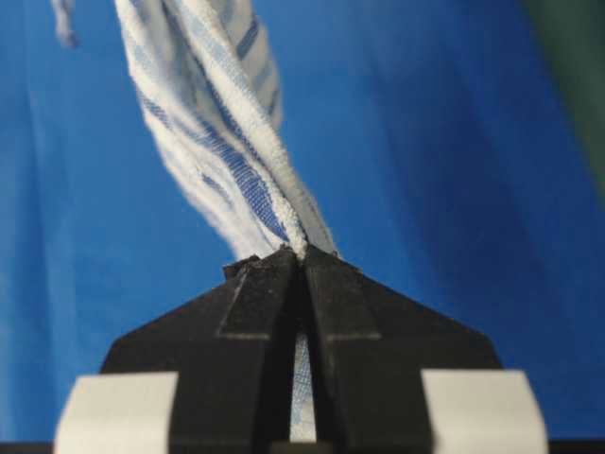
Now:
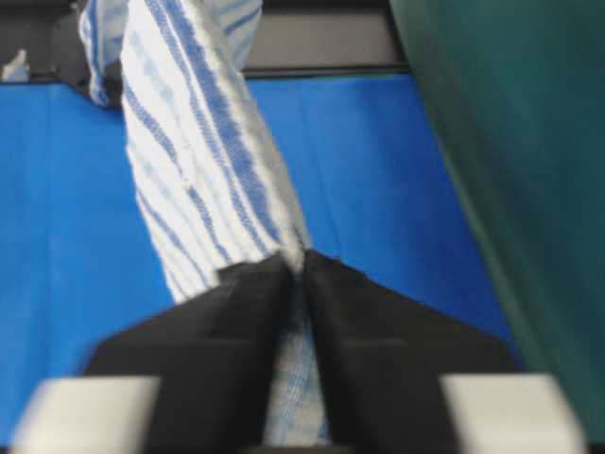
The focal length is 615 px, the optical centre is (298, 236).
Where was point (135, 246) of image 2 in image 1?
[134, 105]
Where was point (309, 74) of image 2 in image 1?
out of view
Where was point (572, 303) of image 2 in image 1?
out of view
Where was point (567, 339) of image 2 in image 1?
out of view
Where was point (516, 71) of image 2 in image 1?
out of view
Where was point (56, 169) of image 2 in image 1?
[31, 16]
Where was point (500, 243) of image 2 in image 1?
[584, 82]
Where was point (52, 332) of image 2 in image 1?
[41, 211]
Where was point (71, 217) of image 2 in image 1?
[54, 73]
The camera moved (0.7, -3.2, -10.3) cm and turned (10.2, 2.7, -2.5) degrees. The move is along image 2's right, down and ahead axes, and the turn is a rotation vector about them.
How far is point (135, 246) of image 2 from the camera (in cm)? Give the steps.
Match in image 1: (134, 105)
Lens distortion: small
With the camera's turn undone = (134, 105) rotated by (-10.2, -2.7, 2.5) degrees = (110, 208)
Parallax in y = 208 − 246 = -38 px
Pixels from centre = 208 − 236 = -28 px
Depth = (focal length × move down − pixels from centre × move ahead) / parallax = (615 × (-3.2) − (-28) × (-10.3)) / (-38) = (-1968 − 288.4) / (-38) = -2256.4 / (-38) = 59.4 cm
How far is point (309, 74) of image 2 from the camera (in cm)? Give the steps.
Match in image 1: out of view, so can't triangulate
Depth ≈ 75.9 cm
